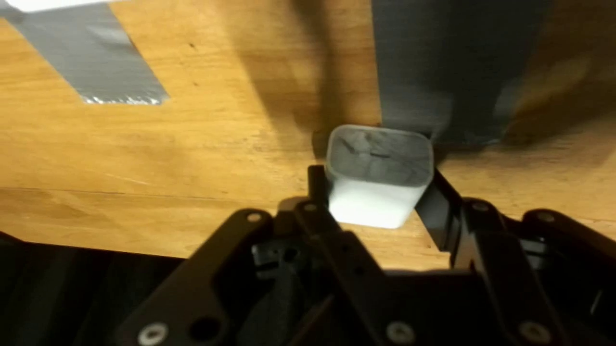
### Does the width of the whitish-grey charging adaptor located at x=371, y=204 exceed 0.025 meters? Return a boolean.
true

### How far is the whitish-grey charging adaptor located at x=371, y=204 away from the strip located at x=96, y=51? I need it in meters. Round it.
0.13 meters

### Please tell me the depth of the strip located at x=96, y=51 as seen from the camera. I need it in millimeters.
140 millimeters

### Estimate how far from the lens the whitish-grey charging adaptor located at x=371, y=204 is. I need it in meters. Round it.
0.15 meters

